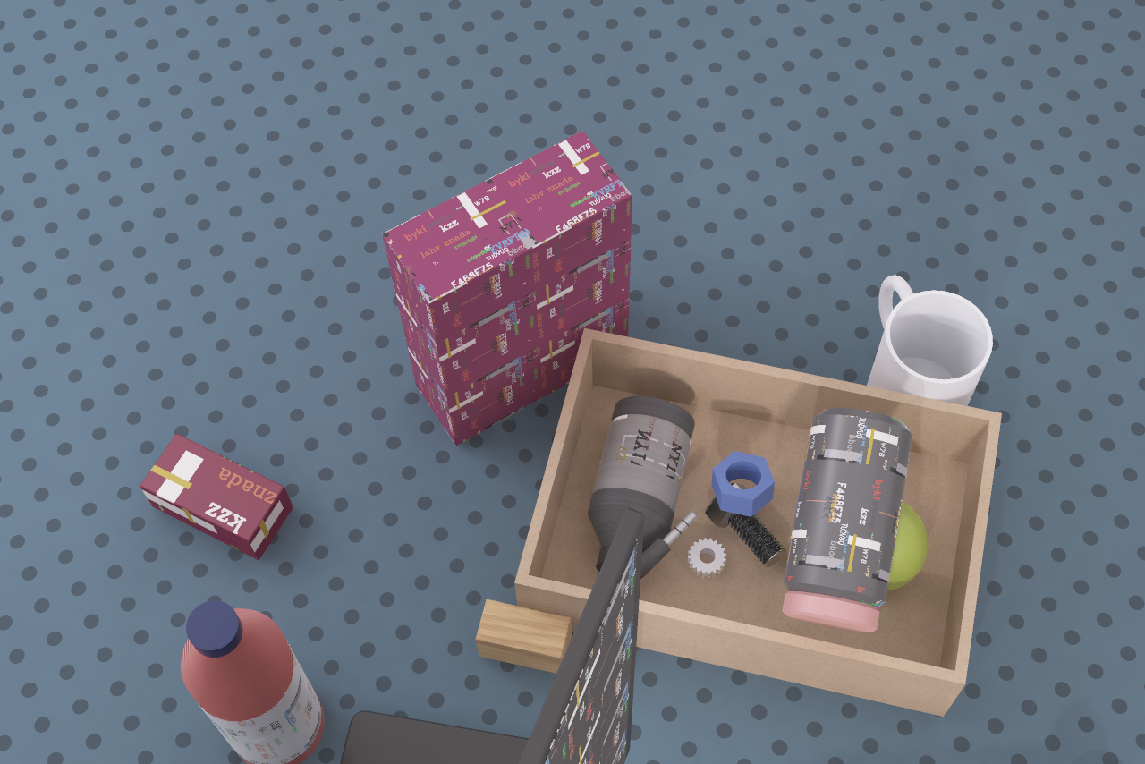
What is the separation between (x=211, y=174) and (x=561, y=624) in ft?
1.624

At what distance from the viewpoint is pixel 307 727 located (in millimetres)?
1061

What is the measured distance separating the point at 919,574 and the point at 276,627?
458 millimetres

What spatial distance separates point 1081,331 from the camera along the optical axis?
48.80 inches

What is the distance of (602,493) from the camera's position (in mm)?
1124

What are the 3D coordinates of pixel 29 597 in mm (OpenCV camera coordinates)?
(-389, 154, 1153)

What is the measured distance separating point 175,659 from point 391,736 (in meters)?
0.166

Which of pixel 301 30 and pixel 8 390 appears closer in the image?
pixel 8 390

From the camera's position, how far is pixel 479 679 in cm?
112.0

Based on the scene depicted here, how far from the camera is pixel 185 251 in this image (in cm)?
128.5

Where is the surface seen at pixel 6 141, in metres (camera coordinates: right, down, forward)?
(-0.470, -0.200, 1.338)

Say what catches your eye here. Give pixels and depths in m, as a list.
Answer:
- bottle (640, 469): 1.123 m
- block (523, 636): 1.093 m

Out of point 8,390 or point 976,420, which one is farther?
point 8,390

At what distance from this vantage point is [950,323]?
3.840 ft

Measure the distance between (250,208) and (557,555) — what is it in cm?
39.2

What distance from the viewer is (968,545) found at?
110.0cm

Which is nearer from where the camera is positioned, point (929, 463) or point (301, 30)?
point (929, 463)

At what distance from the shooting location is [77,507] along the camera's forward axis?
3.886 ft
